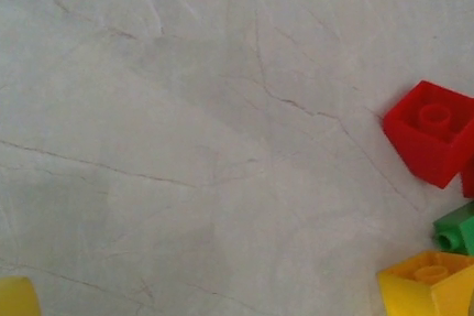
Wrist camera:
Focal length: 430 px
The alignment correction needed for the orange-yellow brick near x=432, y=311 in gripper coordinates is 67 millimetres right and 56 millimetres down.
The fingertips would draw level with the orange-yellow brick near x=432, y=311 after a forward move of 47 millimetres.
